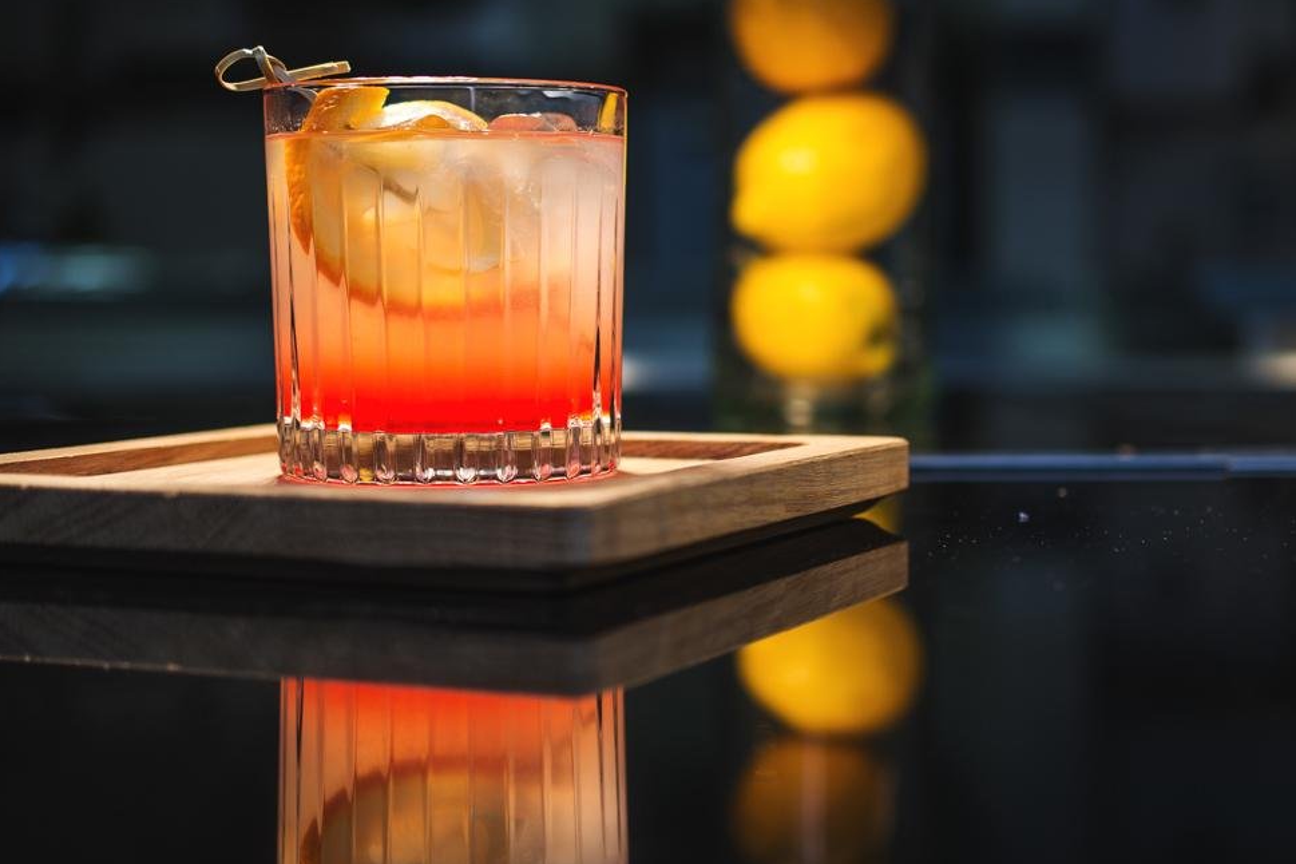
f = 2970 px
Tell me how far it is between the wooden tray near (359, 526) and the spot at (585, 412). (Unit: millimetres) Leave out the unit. 116
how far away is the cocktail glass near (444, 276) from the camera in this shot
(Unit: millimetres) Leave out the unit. 758
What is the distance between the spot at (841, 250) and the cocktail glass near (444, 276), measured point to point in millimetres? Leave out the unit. 372
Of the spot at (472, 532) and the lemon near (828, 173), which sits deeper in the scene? lemon near (828, 173)
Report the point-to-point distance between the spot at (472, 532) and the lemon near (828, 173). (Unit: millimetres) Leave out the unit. 451
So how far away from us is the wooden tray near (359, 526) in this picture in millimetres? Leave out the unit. 671
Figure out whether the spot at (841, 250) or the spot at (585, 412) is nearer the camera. spot at (585, 412)
